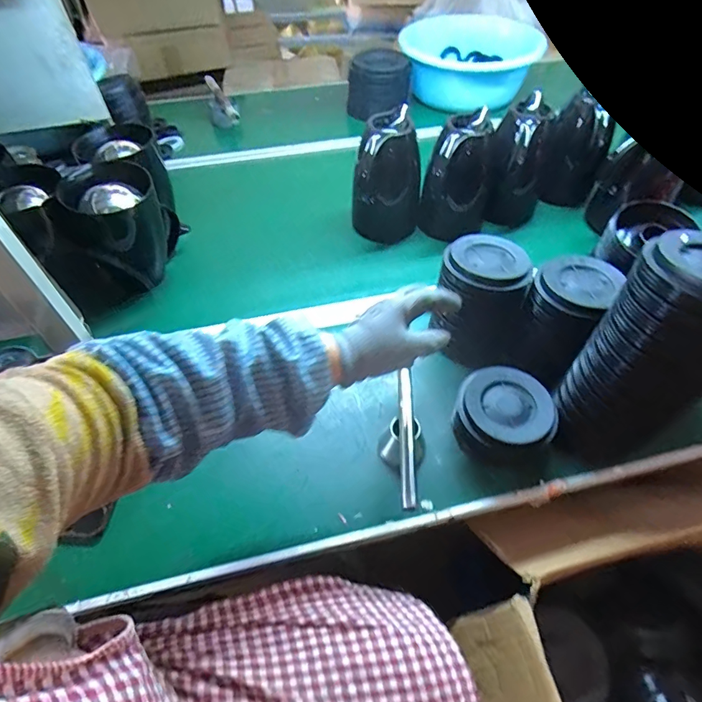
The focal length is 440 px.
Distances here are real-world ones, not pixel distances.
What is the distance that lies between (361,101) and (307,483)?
1.024m

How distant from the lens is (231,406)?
1.174 feet

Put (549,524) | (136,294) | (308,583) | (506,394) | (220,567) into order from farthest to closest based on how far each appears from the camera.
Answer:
(136,294)
(549,524)
(506,394)
(220,567)
(308,583)

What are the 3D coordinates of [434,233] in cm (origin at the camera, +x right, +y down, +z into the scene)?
(16.5, -23.3, 86.2)

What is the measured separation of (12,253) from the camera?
0.530 metres

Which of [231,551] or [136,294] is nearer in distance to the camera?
[231,551]

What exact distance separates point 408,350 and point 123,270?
0.615m

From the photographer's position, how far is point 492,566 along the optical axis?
97.4cm

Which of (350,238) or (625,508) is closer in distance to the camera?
(625,508)

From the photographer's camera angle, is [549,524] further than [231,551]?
Yes

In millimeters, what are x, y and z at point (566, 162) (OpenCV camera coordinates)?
(423, -370, 857)

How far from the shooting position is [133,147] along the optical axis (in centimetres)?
73.9

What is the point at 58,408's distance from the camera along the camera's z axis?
0.270 metres

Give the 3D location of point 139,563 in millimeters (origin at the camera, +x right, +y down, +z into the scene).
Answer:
(-243, 244, 502)

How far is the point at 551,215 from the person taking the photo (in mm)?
900

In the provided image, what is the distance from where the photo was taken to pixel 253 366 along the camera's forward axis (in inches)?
14.98

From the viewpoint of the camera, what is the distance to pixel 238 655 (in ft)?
1.199

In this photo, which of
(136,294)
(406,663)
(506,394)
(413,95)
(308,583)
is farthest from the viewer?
(413,95)

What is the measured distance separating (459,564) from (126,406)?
2.999ft

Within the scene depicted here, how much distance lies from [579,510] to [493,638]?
0.270 metres

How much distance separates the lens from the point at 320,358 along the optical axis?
1.273ft

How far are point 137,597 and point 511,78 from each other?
1354 millimetres

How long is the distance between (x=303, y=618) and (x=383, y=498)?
0.611ft
